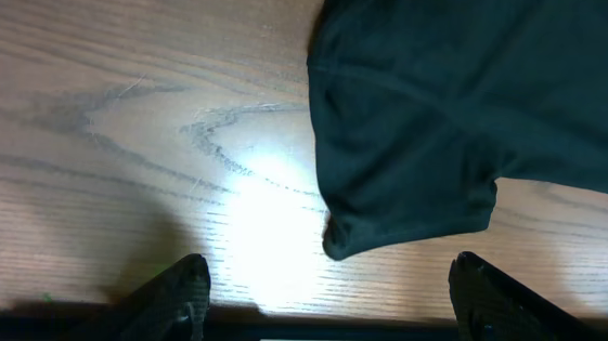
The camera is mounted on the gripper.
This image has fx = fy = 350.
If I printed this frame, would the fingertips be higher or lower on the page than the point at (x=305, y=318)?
higher
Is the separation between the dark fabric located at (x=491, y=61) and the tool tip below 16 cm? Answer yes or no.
no
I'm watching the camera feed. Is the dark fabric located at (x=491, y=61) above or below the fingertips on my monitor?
above
